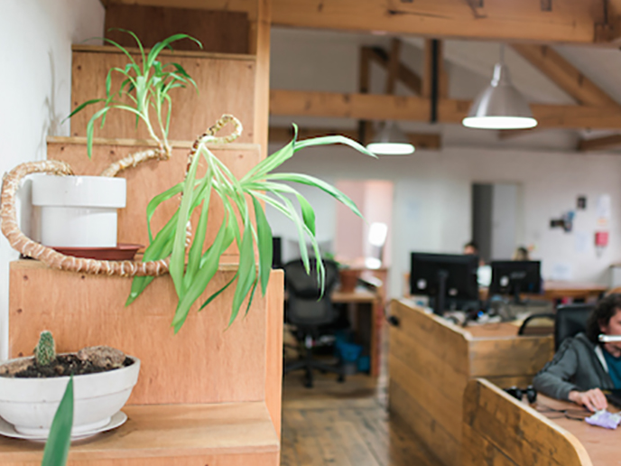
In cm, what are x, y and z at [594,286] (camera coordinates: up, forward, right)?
(-67, 766, 353)

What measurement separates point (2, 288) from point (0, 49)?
0.61m

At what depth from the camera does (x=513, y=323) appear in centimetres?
469

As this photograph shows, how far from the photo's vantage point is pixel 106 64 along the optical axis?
2315mm

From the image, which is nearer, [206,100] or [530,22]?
[206,100]

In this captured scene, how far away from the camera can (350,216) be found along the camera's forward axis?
10.6 meters

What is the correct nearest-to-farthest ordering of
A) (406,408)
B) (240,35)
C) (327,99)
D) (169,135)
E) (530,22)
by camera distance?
1. (169,135)
2. (240,35)
3. (530,22)
4. (406,408)
5. (327,99)

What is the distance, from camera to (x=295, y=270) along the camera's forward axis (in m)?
5.82

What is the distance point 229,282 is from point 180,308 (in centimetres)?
16

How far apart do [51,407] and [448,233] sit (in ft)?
27.2

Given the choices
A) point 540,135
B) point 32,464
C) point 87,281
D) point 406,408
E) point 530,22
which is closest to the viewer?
point 32,464

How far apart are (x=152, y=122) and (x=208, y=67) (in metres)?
0.31

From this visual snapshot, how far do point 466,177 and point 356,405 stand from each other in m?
5.03

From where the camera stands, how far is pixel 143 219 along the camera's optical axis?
1954 mm

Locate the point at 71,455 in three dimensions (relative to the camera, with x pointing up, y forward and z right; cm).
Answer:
(-49, 138, -53)

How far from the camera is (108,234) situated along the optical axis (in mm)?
1790

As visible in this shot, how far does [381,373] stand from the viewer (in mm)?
6256

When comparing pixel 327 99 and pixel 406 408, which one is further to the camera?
pixel 327 99

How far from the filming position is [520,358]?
358 centimetres

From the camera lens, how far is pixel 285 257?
333 inches

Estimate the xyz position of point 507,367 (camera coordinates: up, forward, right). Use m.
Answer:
(-0.77, 3.56, 1.14)

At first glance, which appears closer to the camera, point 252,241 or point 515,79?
point 252,241

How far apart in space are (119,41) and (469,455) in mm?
2543
